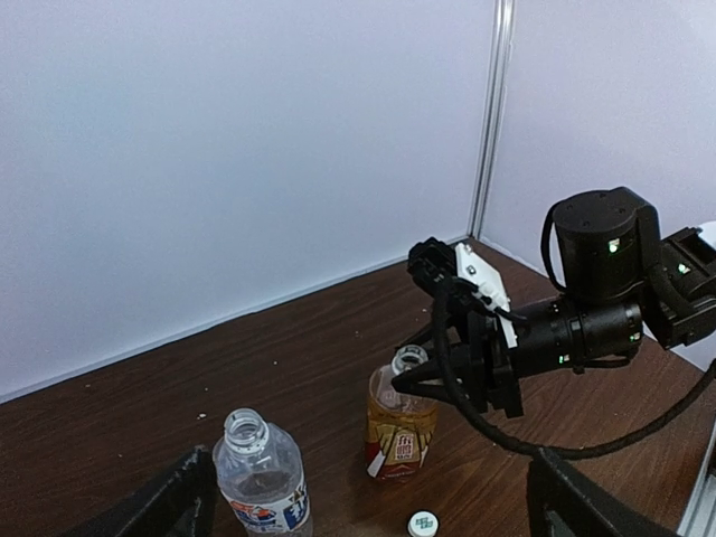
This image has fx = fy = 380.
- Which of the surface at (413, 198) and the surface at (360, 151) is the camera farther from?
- The surface at (413, 198).
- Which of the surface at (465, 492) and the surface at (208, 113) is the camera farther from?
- The surface at (208, 113).
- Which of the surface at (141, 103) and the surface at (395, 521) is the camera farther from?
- The surface at (141, 103).
